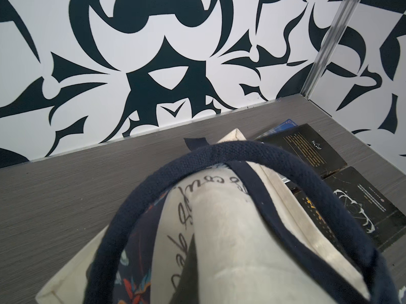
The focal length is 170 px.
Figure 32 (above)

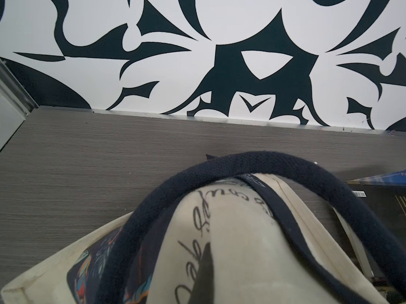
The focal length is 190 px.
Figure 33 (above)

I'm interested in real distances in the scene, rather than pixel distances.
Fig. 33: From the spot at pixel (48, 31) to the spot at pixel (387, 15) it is 67.0 centimetres.
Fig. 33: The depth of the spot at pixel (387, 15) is 32.8 centimetres.
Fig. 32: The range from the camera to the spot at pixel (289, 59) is 63.1 centimetres.
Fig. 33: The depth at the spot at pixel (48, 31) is 38.8 centimetres.
